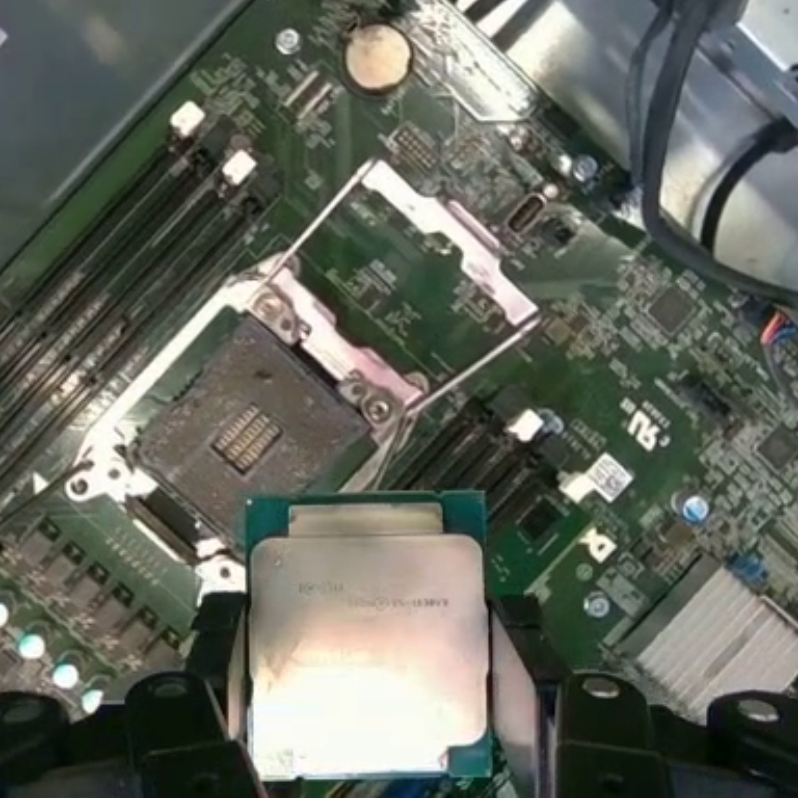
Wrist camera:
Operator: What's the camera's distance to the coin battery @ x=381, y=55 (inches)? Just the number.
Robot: 9.9
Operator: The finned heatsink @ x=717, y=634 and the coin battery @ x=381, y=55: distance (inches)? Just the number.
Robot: 8.3
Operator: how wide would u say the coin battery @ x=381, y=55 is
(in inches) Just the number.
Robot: 0.8
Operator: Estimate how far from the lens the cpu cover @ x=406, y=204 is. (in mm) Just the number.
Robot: 258
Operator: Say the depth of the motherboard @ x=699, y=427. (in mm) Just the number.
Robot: 265
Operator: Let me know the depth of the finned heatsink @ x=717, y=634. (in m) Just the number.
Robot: 0.259
